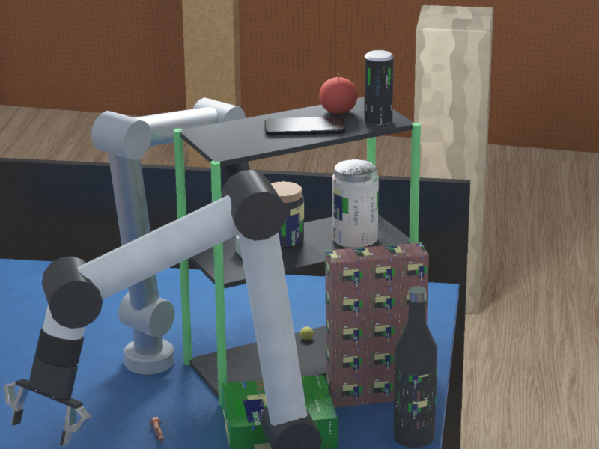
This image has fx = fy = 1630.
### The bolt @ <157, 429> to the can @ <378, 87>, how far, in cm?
About 75 cm.

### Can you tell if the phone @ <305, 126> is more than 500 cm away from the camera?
No.

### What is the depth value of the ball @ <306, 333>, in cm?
About 328 cm.

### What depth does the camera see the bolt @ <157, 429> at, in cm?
About 299 cm.

